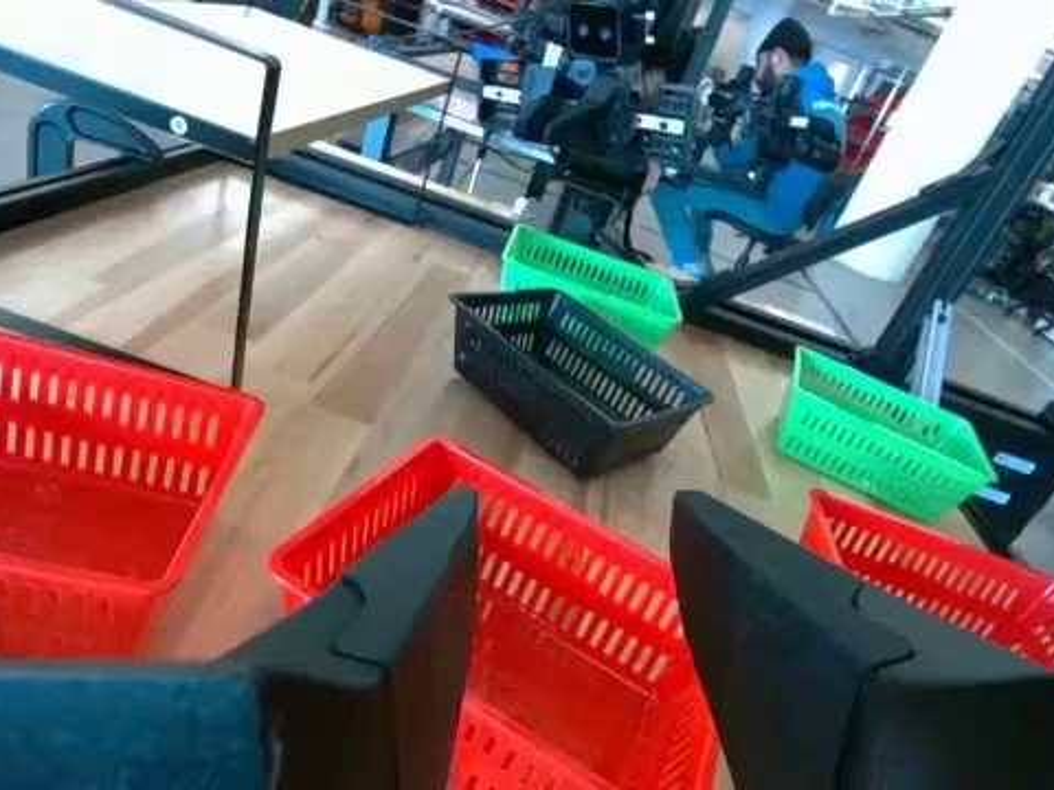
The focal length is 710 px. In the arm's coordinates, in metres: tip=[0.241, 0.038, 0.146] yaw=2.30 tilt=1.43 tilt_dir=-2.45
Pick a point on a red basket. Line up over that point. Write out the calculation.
Red basket: pixel (27, 461)
Spot straight below the gripper: below the picture
Gap right in the picture ≈ -0.182 m
Gap up in the picture ≈ 0.161 m
Picture right, in the arm's axes = (cos(yaw), sin(yaw)) = (cos(2.30), sin(2.30)) = (-0.666, 0.746)
Picture up, in the arm's axes = (-sin(yaw), cos(yaw)) = (-0.746, -0.666)
Move = gap right × picture right + gap up × picture up = -0.182 × (-0.666, 0.746) + 0.161 × (-0.746, -0.666) = (0.001, -0.243) m
Goal = tip + move = (0.241, 0.038) + (0.001, -0.243) = (0.242, -0.205) m
Length of the move = √(0.001² + (-0.243)²) = 0.243 m
Lined up before moving (within 0.02 m)? 0.243 ≥ 0.02, so no
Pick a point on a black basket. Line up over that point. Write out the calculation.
Black basket: pixel (585, 363)
Spot straight below the gripper: below the picture
Gap right in the picture ≈ 0.083 m
Gap up in the picture ≈ 0.405 m
Picture right, in the arm's axes = (cos(yaw), sin(yaw)) = (cos(2.30), sin(2.30)) = (-0.666, 0.746)
Picture up, in the arm's axes = (-sin(yaw), cos(yaw)) = (-0.746, -0.666)
Move = gap right × picture right + gap up × picture up = 0.083 × (-0.666, 0.746) + 0.405 × (-0.746, -0.666) = (-0.357, -0.208) m
Goal = tip + move = (0.241, 0.038) + (-0.357, -0.208) = (-0.116, -0.170) m
Length of the move = √((-0.357)² + (-0.208)²) = 0.413 m
Lined up before moving (within 0.02 m)? 0.413 ≥ 0.02, so no
